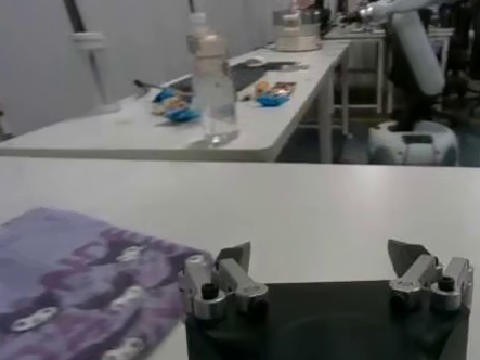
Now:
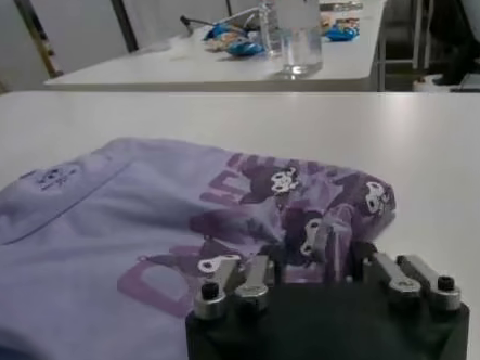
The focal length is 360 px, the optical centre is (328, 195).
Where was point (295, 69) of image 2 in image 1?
[214, 138]
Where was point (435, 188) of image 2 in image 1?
[265, 250]
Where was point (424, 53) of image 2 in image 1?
[387, 99]
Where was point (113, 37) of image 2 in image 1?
[82, 87]
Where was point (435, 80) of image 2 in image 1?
[389, 127]
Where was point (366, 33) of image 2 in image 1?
[297, 97]
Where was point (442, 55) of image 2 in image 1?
[402, 101]
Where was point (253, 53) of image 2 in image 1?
[188, 119]
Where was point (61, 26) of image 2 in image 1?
[30, 79]
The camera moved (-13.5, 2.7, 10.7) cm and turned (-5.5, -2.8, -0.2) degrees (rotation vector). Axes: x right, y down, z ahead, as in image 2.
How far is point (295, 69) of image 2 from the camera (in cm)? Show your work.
Same point in image 1: (214, 138)
Lens distortion: small
With the camera's turn undone = (214, 138) rotated by (5.5, 2.8, 0.2) degrees = (231, 103)
Disparity in x = 231 - 295 = -64 px
Pixels from centre = 231 - 328 = -97 px
Depth = (focal length · move right - pixels from centre · move ahead) / disparity = (360 · (-13.5) - (-97) · 10.7) / (-64) = (-4860 - (-1037.9)) / (-64) = -3822.1 / (-64) = 59.7 cm
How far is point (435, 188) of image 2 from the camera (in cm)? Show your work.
Same point in image 1: (265, 250)
Lens distortion: small
With the camera's turn undone = (265, 250) rotated by (5.5, 2.8, 0.2) degrees = (283, 215)
Disparity in x = 283 - 435 = -152 px
Pixels from centre = 283 - 328 = -45 px
Depth = (focal length · move right - pixels from centre · move ahead) / disparity = (360 · (-13.5) - (-45) · 10.7) / (-152) = (-4860 - (-481.5)) / (-152) = -4378.5 / (-152) = 28.8 cm
